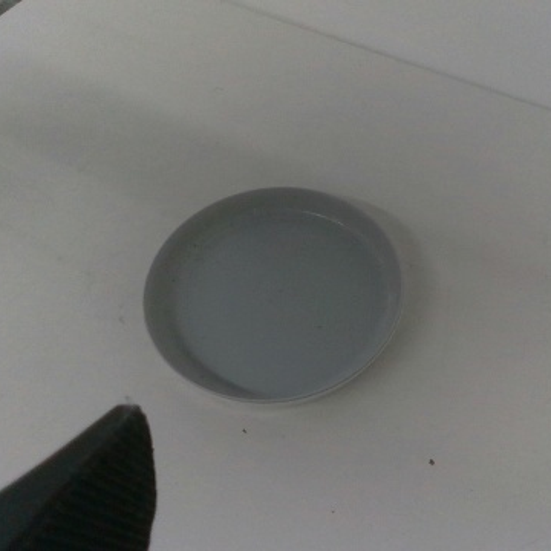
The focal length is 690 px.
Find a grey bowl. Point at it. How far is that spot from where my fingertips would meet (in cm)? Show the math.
Where the fingertips would meet: at (365, 458), depth ≈ 11.9 cm
Grey bowl: at (273, 296), depth ≈ 50.8 cm
Ahead = object depth - fingertip depth = 50.8 - 11.9 = 38.9 cm
Right of the fingertips ≈ -4.6 cm
Down from the fingertips ≈ -1.5 cm
Distance = sqrt(ahead^2 + right^2 + down^2) = sqrt(38.9^2 + (-4.6)^2 + (-1.5)^2) = 39.2 cm
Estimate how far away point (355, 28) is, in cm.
66.5
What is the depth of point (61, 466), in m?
0.09
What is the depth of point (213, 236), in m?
0.54
